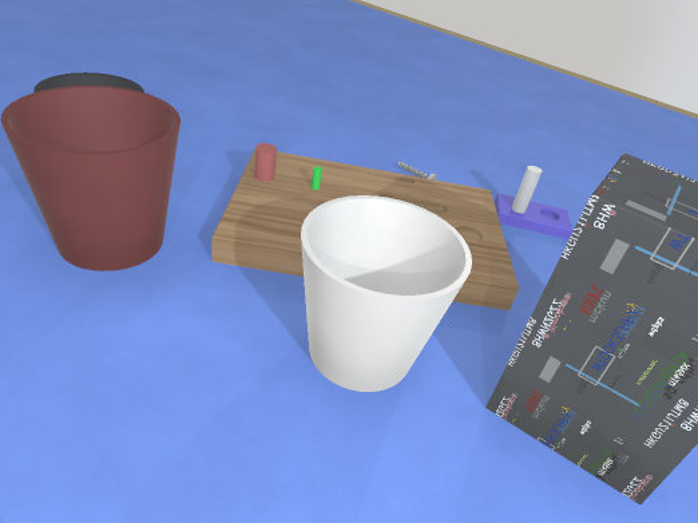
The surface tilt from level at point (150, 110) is 81 deg.
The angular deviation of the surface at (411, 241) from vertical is 10 deg.
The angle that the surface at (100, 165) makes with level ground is 81 deg.
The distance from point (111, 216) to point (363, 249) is 14 centimeters.
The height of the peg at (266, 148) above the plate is 2 centimeters.
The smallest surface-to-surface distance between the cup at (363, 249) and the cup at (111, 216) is 9 centimeters.
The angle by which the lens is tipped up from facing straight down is 53 deg.
